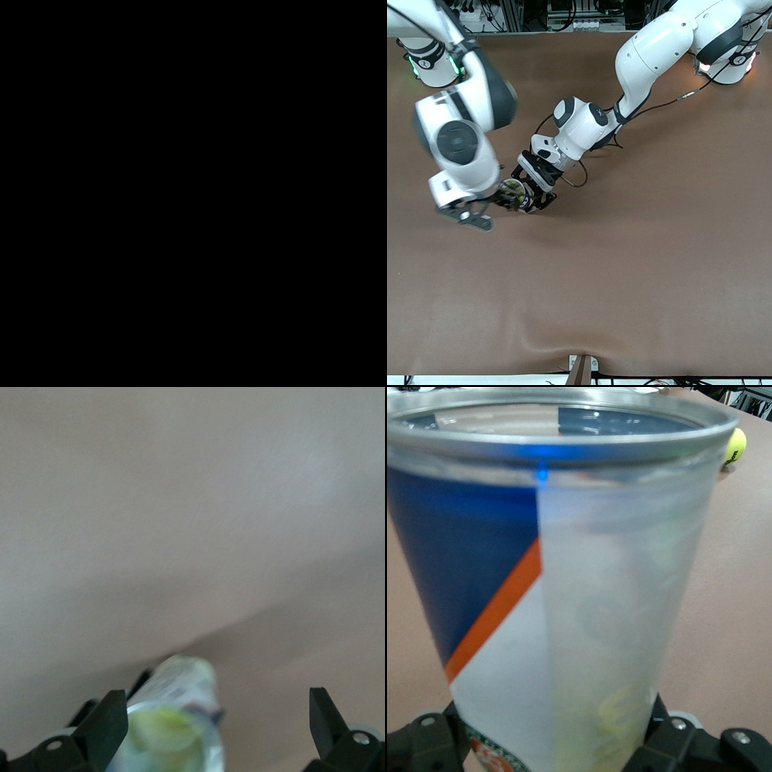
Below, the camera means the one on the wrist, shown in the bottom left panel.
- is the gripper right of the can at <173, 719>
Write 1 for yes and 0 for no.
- 1
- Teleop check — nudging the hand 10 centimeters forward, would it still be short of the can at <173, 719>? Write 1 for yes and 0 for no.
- 0
